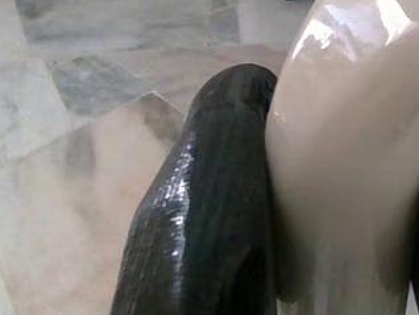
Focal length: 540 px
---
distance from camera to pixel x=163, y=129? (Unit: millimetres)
1096 mm
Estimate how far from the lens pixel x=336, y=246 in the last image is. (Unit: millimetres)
68 mm
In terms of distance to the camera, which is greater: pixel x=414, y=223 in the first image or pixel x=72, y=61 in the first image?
pixel x=72, y=61 in the first image
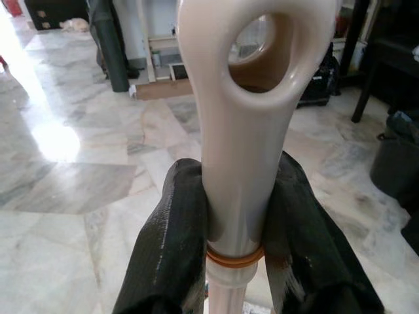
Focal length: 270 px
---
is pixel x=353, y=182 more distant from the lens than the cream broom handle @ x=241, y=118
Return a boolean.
true
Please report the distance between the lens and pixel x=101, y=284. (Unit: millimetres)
832 mm
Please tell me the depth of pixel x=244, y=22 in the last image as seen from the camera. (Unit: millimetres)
60 mm
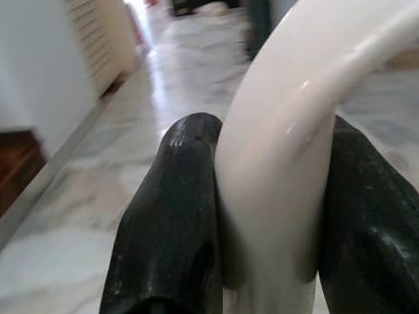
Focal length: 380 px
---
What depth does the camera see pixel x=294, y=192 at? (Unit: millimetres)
60 mm
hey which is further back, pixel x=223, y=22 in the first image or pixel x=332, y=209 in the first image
pixel x=223, y=22 in the first image
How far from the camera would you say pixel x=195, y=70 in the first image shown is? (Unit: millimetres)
1221 mm
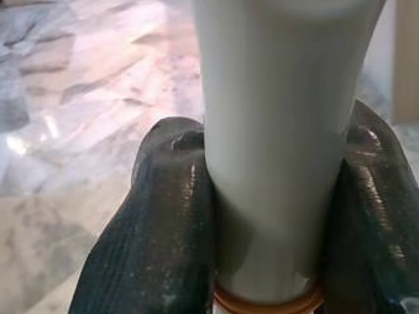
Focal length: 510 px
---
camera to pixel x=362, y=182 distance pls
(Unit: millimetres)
70 mm
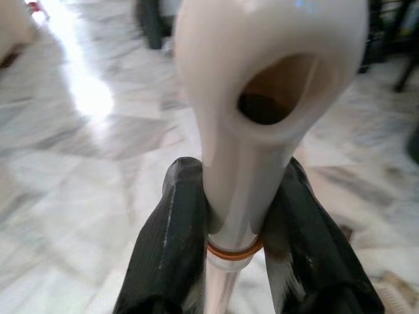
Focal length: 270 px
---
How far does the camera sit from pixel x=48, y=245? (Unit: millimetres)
874 mm
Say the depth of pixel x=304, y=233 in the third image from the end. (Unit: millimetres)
66 mm
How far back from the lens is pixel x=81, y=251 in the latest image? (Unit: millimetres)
857 mm
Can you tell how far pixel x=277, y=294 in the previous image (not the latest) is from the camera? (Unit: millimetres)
85 mm
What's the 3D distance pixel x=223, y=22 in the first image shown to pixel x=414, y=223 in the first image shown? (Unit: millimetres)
1333 mm
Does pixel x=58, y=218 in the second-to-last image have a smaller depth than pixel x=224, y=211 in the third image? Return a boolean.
false
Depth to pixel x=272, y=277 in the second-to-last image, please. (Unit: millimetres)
83 mm
